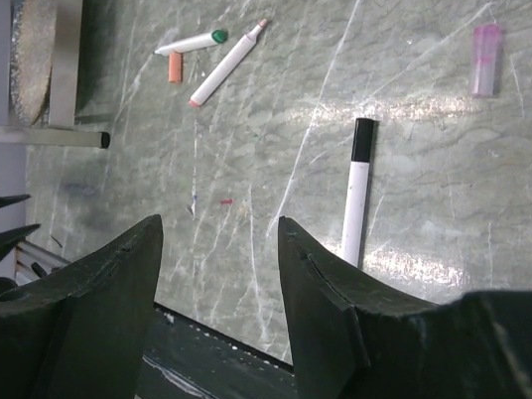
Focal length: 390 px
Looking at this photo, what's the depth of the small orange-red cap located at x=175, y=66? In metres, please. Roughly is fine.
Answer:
0.41 metres
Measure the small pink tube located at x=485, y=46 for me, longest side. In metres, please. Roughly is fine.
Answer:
0.04 metres
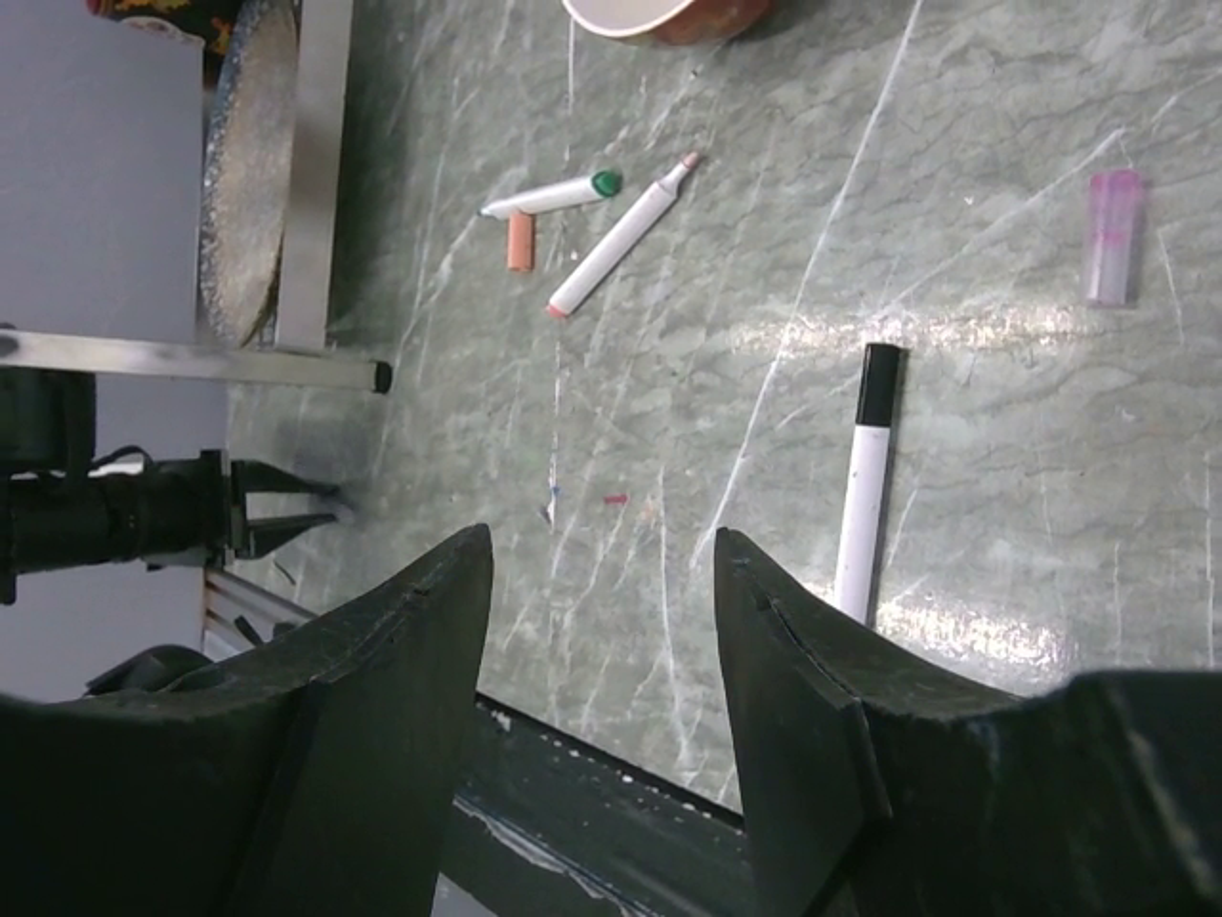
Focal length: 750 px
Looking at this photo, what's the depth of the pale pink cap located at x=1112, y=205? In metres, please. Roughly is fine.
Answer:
0.23 metres
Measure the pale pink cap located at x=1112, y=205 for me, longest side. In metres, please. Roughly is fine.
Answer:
0.04 metres
